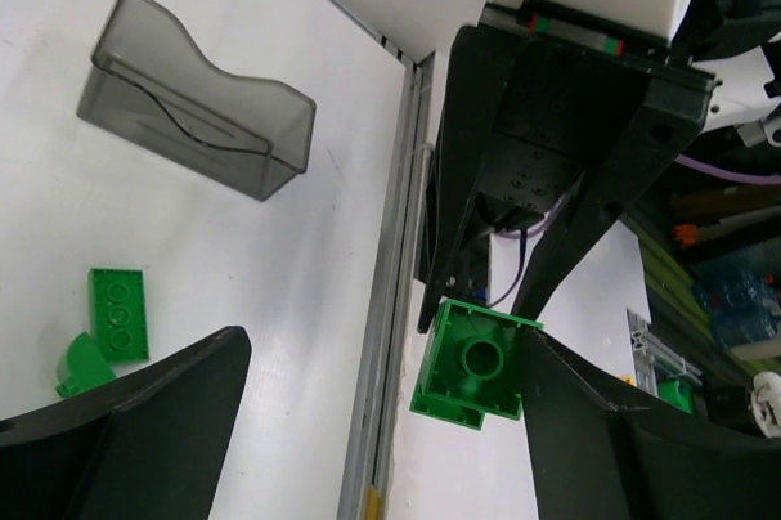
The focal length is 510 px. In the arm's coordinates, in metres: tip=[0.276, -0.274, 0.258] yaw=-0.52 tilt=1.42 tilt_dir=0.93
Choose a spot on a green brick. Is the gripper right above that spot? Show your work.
Green brick: pixel (472, 366)
Spot straight below the gripper: (137, 452)
Offset right in the image: about 0.038 m
Offset up in the image: about 0.001 m
Image right, in the arm's axes = (cos(yaw), sin(yaw)) = (cos(-0.52), sin(-0.52)) = (0.868, -0.497)
Image up, in the arm's axes = (-sin(yaw), cos(yaw)) = (0.497, 0.868)
Move = offset right * image right + offset up * image up = 0.038 * (0.868, -0.497) + 0.001 * (0.497, 0.868) = (0.033, -0.018) m
Target = tip + move = (0.276, -0.274) + (0.033, -0.018) = (0.309, -0.292) m
Distance to move = sqrt(0.033^2 + (-0.018)^2) = 0.038 m
Lined up (within 0.02 m)? 0.038 >= 0.02, so no
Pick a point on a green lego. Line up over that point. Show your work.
Green lego: pixel (117, 291)
Spot straight below the gripper: (137, 452)
Offset right in the image: about -0.039 m
Offset up in the image: about 0.096 m
Image right, in the arm's axes = (cos(yaw), sin(yaw)) = (cos(-0.52), sin(-0.52)) = (0.868, -0.497)
Image up, in the arm's axes = (-sin(yaw), cos(yaw)) = (0.497, 0.868)
Move = offset right * image right + offset up * image up = -0.039 * (0.868, -0.497) + 0.096 * (0.497, 0.868) = (0.014, 0.103) m
Target = tip + move = (0.276, -0.274) + (0.014, 0.103) = (0.290, -0.171) m
Distance to move = sqrt(0.014^2 + 0.103^2) = 0.104 m
Lined up already (within 0.02 m)? 0.104 >= 0.02, so no
